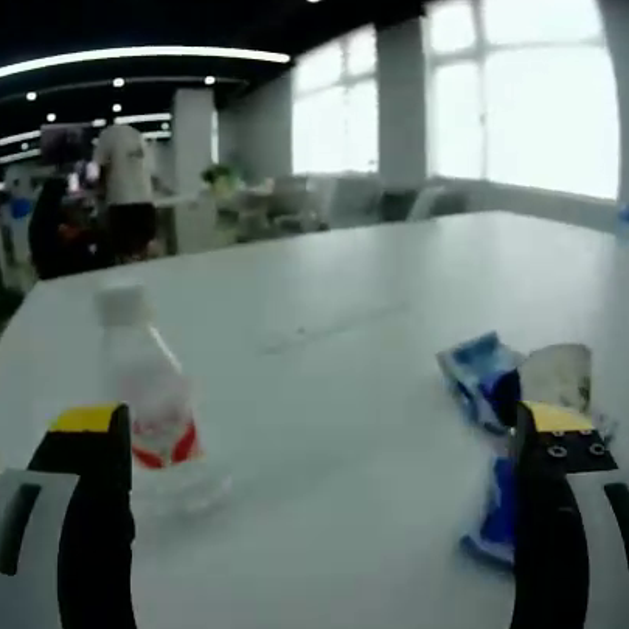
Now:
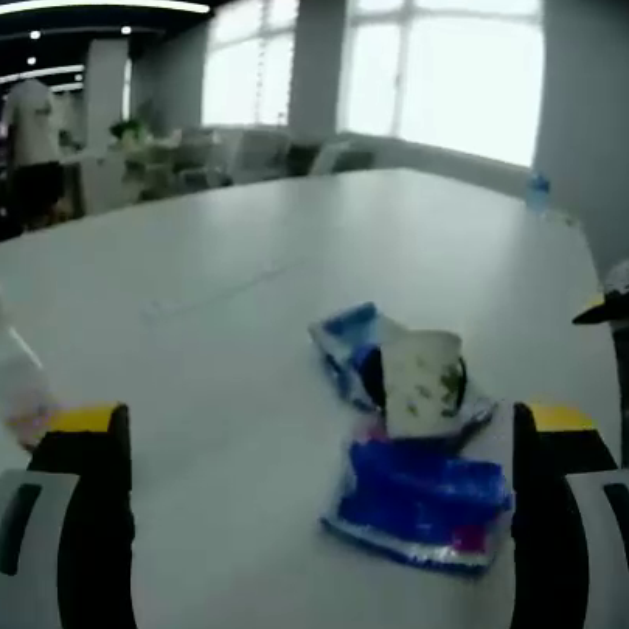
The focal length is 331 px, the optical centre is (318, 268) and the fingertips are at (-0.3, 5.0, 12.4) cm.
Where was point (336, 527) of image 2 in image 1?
[477, 545]
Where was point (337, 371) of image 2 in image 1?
[468, 397]
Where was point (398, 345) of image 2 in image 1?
[536, 360]
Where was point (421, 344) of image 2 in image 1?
[560, 356]
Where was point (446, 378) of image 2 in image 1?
[583, 389]
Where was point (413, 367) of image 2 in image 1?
[555, 378]
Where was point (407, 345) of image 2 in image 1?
[547, 358]
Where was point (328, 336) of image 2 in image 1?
[456, 364]
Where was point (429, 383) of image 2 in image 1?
[569, 393]
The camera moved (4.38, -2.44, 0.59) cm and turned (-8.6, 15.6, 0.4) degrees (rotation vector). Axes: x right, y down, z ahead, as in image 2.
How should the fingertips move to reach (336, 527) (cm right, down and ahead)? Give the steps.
In image 1: (477, 545)
Lens distortion: too large to triangulate
Depth by eye ≈ 17.0 cm
Right of the camera ≈ 1.2 cm
Down from the camera ≈ 17.2 cm
Offset = (right, down, depth) − fingertips = (1.2, 17.2, 17.0) − (-0.3, 5.0, 12.4) = (1.5, 12.2, 4.6) cm
Between the fingers? no
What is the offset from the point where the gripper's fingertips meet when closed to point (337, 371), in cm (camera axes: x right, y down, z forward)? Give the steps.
In image 1: (468, 397)
Lens distortion: too large to triangulate
Depth by eye ≈ 32.9 cm
Right of the camera ≈ 2.0 cm
Down from the camera ≈ 10.7 cm
Offset = (right, down, depth) − fingertips = (2.0, 10.7, 32.9) − (-0.3, 5.0, 12.4) = (2.3, 5.7, 20.5) cm
Between the fingers? no
